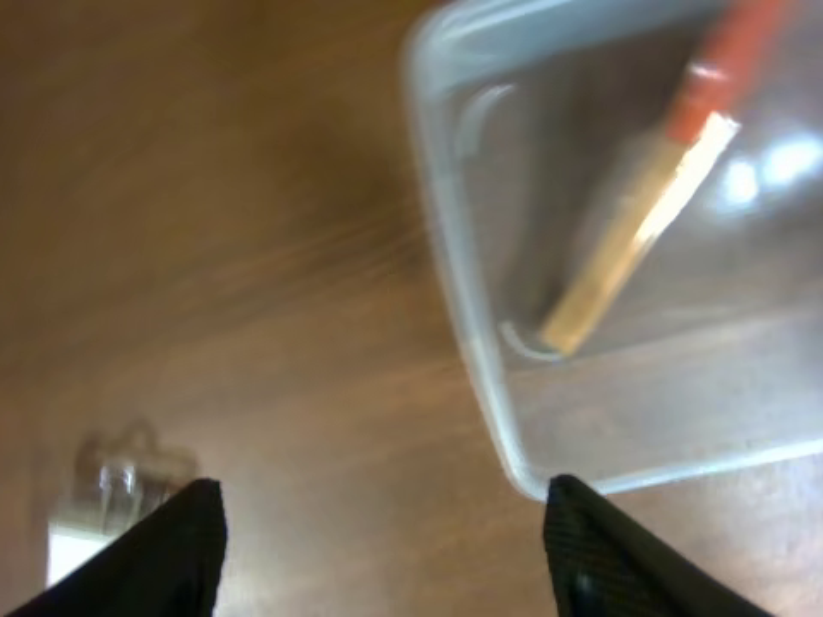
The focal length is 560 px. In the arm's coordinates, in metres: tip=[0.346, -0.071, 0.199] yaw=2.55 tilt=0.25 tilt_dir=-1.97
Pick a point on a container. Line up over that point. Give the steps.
Container: at (755, 360)
Where the gripper would land: (406, 289)
Error right in the picture ≈ 0.191 m
Error up in the picture ≈ -0.037 m
Picture right, in the arm's axes = (cos(yaw), sin(yaw)) = (cos(2.55), sin(2.55)) = (-0.830, 0.558)
Picture up, in the arm's axes = (-sin(yaw), cos(yaw)) = (-0.558, -0.830)
Move = error right * picture right + error up * picture up = 0.191 * (-0.830, 0.558) + (-0.037) * (-0.558, -0.830) = (-0.138, 0.137) m
Target = tip + move = (0.346, -0.071) + (-0.138, 0.137) = (0.208, 0.066) m
Distance to move = sqrt((-0.138)^2 + 0.137^2) = 0.194 m
Lined up already (within 0.02 m)? 0.194 >= 0.02, so no
